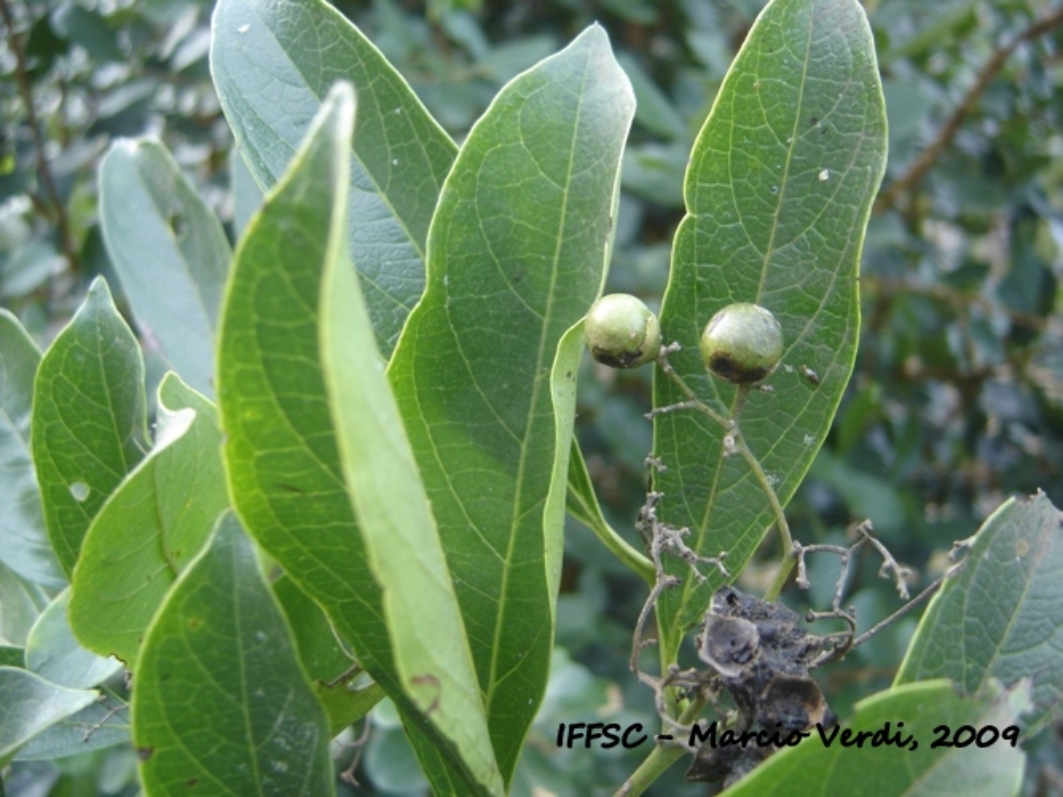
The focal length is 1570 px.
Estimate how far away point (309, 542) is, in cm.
16.6
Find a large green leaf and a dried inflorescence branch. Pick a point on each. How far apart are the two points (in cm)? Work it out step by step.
Large green leaf: at (509, 353), depth: about 19.0 cm
Dried inflorescence branch: at (663, 581), depth: about 18.3 cm
Offset in the image plane: about 3.2 cm
Depth offset = 19.0 - 18.3 = 0.7 cm
Total distance = sqrt(offset in the image plane^2 + depth offset^2) = sqrt(3.2^2 + 0.7^2) = 3.3 cm
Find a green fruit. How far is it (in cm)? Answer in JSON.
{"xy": [741, 343], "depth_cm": 18.5}
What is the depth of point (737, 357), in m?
0.18
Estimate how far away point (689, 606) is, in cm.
19.7
